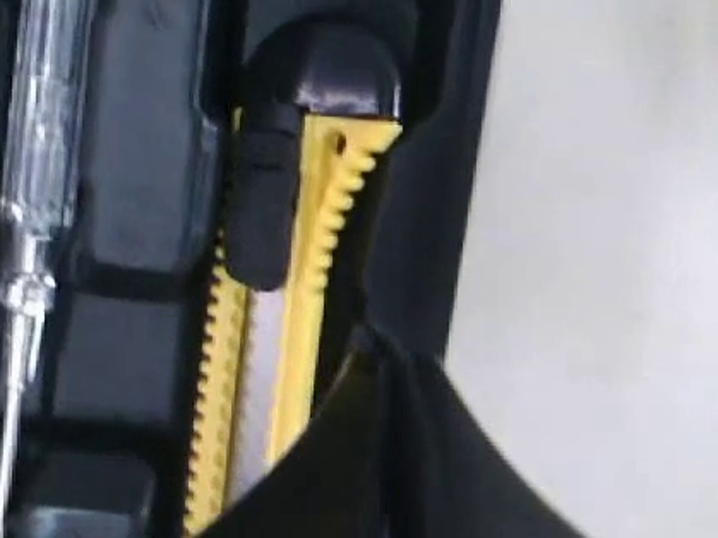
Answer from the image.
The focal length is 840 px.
| camera depth of the spot at pixel <453, 23> | 153 millimeters |
| estimated depth of the spot at pixel <628, 261> | 190 millimeters |
| camera-nearest of the spot at pixel <562, 345> and the spot at pixel <182, 72> | the spot at pixel <182, 72> |
